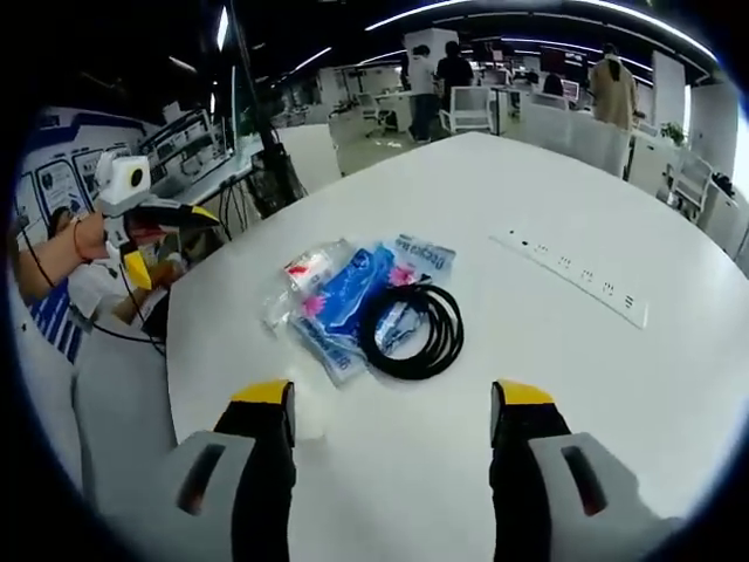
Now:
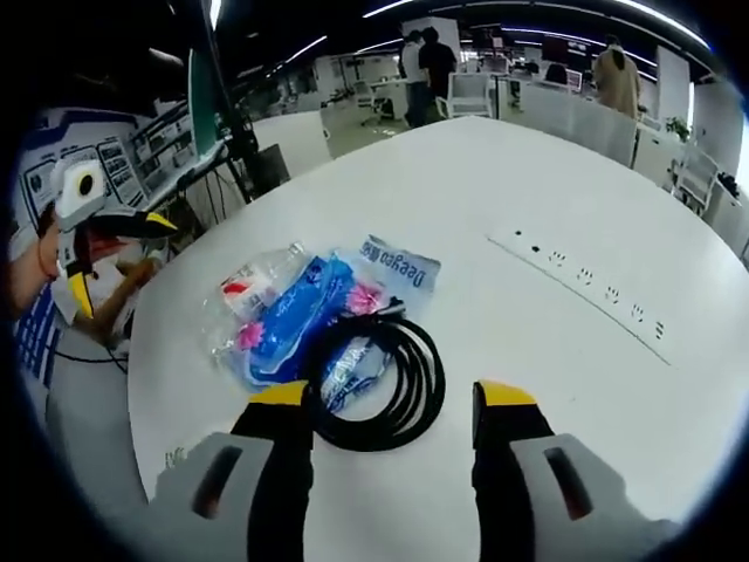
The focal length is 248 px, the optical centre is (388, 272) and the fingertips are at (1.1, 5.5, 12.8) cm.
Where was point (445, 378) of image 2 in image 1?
[463, 328]
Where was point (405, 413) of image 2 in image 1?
[436, 352]
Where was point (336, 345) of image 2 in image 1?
[383, 308]
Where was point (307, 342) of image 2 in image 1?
[364, 304]
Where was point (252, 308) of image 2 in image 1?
[312, 285]
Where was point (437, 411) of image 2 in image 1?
[458, 350]
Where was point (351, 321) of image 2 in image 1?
[393, 291]
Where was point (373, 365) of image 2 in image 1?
[411, 322]
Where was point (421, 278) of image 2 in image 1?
[442, 263]
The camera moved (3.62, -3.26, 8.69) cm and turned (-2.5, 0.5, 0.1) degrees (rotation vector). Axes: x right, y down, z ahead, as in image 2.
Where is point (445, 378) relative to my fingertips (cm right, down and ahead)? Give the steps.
In image 1: (463, 328)
Lens distortion: too large to triangulate
Estimated depth ~ 18.0 cm
Right of the camera ~ 4.6 cm
Down from the camera ~ 8.5 cm
From the fingertips = (right, down, depth) - fingertips = (4.6, 8.5, 18.0) - (1.1, 5.5, 12.8) = (3.5, 3.0, 5.2) cm
Between the fingers? no
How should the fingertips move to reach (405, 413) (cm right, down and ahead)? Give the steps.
In image 1: (436, 352)
Lens distortion: too large to triangulate
Estimated depth ~ 15.5 cm
Right of the camera ~ 1.2 cm
Down from the camera ~ 10.1 cm
From the fingertips = (right, down, depth) - fingertips = (1.2, 10.1, 15.5) - (1.1, 5.5, 12.8) = (0.1, 4.6, 2.7) cm
Between the fingers? no
